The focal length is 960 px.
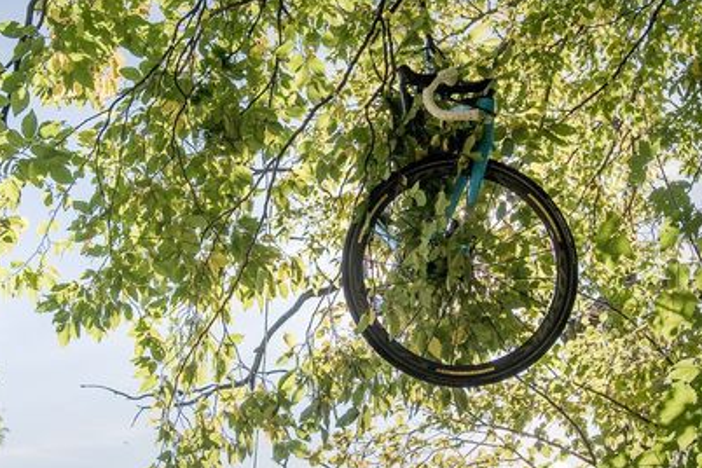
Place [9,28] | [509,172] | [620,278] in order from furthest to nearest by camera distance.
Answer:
[620,278], [9,28], [509,172]

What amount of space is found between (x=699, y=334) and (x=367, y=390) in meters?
1.72

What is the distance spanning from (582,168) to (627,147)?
47 cm

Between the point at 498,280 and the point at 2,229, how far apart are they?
10.7 feet

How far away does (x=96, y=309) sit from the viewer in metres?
5.09

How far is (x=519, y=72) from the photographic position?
652 cm

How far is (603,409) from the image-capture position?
852 cm

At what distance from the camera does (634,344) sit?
845 centimetres

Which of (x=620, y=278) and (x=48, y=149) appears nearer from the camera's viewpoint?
(x=48, y=149)

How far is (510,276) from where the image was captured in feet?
12.7

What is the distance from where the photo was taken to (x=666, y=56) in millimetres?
7257

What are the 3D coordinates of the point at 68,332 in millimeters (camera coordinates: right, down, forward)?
(-1540, 540, 5134)

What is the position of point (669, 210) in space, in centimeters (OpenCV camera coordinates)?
(95, -7, 299)

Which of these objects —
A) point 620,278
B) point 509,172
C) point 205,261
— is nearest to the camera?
point 509,172

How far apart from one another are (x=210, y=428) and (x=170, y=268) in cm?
99

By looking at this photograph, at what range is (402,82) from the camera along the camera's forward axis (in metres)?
3.48

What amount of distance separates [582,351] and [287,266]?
3.75 meters

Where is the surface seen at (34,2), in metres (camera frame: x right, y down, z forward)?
(-1.48, -1.08, 4.38)

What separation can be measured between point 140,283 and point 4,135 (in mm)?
1181

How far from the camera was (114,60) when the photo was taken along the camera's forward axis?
598 cm

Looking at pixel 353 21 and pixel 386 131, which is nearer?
pixel 386 131

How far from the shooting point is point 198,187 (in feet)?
16.1

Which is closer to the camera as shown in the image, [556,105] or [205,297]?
[205,297]
